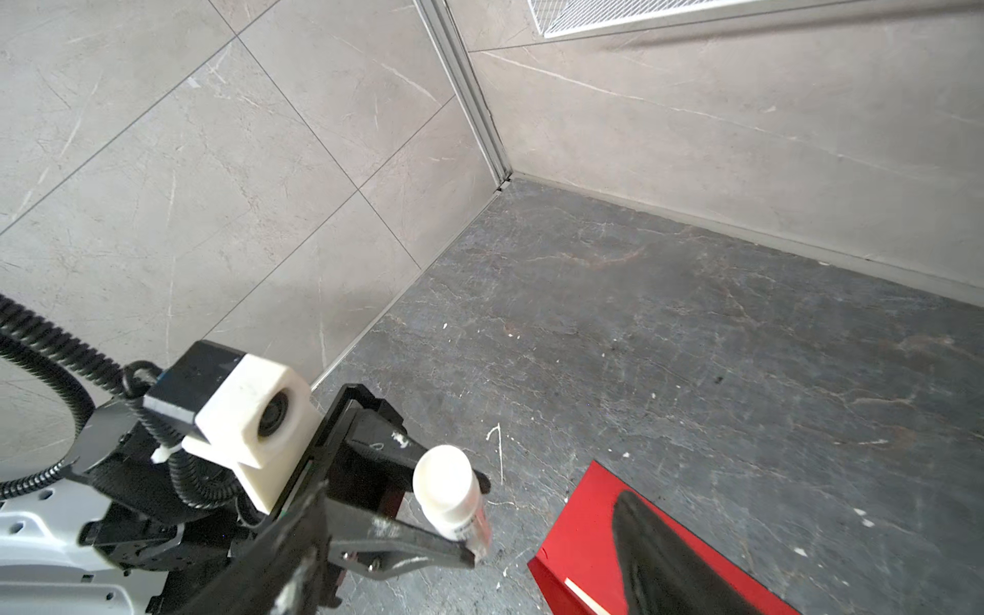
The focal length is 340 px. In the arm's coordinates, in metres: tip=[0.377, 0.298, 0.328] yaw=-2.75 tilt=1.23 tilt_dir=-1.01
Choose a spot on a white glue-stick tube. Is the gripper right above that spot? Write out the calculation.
White glue-stick tube: at (446, 483)
Where the gripper would land: (612, 591)
Error right in the image ≈ -0.023 m
Error up in the image ≈ 0.016 m
Image right, in the arm's axes = (cos(yaw), sin(yaw)) = (cos(-2.75), sin(-2.75)) = (-0.924, -0.382)
Image up, in the arm's axes = (-sin(yaw), cos(yaw)) = (0.382, -0.924)
Move = error right · image right + error up · image up = -0.023 · (-0.924, -0.382) + 0.016 · (0.382, -0.924) = (0.027, -0.006) m
New position = tip + move = (0.377, 0.298) + (0.027, -0.006) = (0.404, 0.292) m
Length of the move = √(0.027² + (-0.006)²) = 0.028 m
Lined up (within 0.02 m)? 0.028 ≥ 0.02, so no
